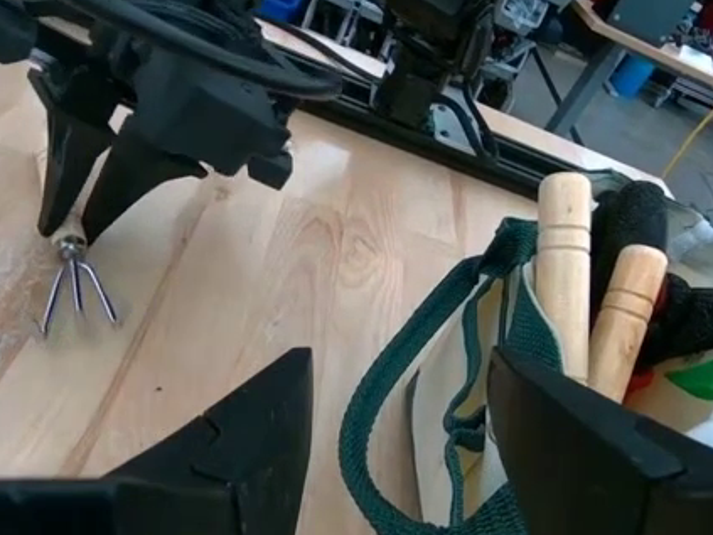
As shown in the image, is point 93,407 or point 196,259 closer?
point 93,407

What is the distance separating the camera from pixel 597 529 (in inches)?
2.69

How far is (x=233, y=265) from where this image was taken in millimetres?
327

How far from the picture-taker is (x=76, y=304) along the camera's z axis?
268 millimetres

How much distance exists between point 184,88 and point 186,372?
0.134 m

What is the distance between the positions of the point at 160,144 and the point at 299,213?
0.174 metres

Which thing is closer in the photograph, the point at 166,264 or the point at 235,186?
the point at 166,264

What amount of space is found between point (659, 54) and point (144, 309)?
2.035 meters

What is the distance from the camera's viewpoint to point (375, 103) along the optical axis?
505 millimetres

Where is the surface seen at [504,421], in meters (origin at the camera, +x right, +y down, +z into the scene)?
(0.026, 0.027, 0.096)

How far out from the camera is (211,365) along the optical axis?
10.75 inches

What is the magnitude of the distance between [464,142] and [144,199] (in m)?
0.305

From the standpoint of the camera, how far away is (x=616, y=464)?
0.210ft

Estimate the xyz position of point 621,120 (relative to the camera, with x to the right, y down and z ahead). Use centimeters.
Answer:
(174.6, -96.9, 364.7)

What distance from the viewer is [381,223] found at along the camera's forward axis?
41.4 centimetres

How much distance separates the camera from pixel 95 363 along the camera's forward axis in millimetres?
249

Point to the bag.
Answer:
(521,319)

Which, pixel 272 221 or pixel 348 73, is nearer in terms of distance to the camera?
pixel 272 221
